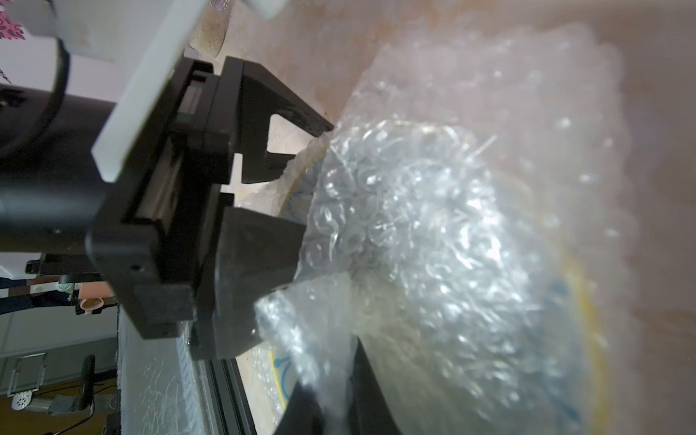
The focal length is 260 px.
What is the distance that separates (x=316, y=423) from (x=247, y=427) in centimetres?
22.1

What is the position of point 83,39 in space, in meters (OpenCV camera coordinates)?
(-0.085, -0.053, 0.077)

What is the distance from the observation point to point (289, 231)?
0.284ft

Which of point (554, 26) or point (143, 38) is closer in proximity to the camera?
point (143, 38)

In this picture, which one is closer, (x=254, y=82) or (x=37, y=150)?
(x=37, y=150)

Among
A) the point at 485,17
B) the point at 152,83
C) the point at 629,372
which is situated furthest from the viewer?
the point at 485,17

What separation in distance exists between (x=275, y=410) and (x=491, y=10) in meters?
0.278

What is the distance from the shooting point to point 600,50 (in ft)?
0.317

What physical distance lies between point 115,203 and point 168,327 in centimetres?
4.9

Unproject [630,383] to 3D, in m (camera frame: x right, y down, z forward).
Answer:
(0.088, 0.048, 0.088)

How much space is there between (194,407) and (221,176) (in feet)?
1.104

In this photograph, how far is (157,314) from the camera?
0.087 m

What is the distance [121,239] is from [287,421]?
59mm

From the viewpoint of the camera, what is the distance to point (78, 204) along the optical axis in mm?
82

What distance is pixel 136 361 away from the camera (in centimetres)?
54.2

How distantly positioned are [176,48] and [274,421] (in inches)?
9.40

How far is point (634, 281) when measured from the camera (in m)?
0.087

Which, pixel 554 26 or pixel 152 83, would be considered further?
pixel 554 26

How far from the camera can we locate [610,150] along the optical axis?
0.092 metres

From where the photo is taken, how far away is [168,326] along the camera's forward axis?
9.5 centimetres

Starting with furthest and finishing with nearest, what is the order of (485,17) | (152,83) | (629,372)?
1. (485,17)
2. (629,372)
3. (152,83)

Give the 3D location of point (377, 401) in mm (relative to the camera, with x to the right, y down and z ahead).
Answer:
(7, 42, 66)

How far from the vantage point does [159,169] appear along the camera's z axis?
80mm
